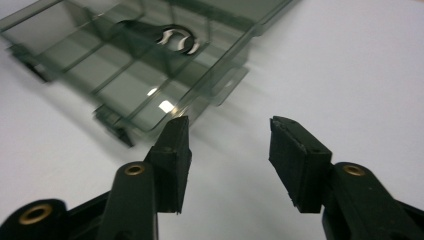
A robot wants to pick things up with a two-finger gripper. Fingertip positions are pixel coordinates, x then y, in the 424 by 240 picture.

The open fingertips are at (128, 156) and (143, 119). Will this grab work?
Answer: Yes

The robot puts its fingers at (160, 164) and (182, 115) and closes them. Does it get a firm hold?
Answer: No

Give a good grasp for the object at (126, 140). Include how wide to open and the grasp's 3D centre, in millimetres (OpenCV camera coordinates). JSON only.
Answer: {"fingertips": [[121, 160], [147, 120]], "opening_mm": 36, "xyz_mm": [-57, 14, 162]}

